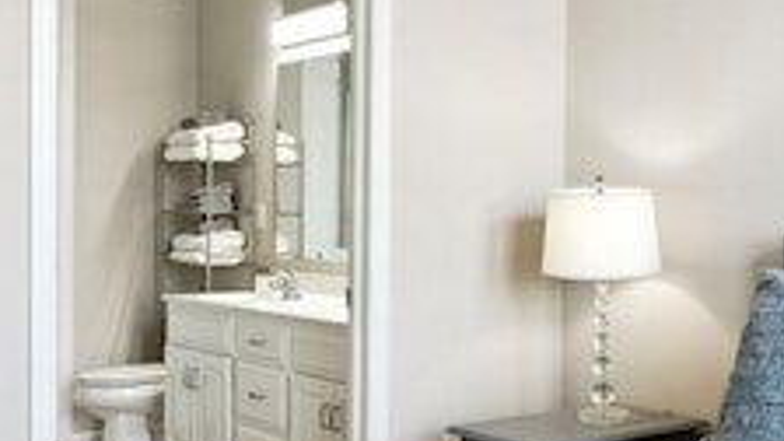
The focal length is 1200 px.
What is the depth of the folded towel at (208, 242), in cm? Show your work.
Endpoints: (170, 243), (246, 243)
Real span ~ 33.1 cm
Span in pixels = 246 - 170 = 76 px
Depth = focal length * real span / span in pixels = 1200 * 33.1 / 76 = 522.6 cm
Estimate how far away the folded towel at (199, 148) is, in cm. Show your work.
Endpoints: (161, 149), (247, 151)
Real span ~ 37.6 cm
Span in pixels = sqrt((247 - 161)**2 + (151 - 149)**2) = 86 px
Depth = focal length * real span / span in pixels = 1200 * 37.6 / 86 = 524.7 cm
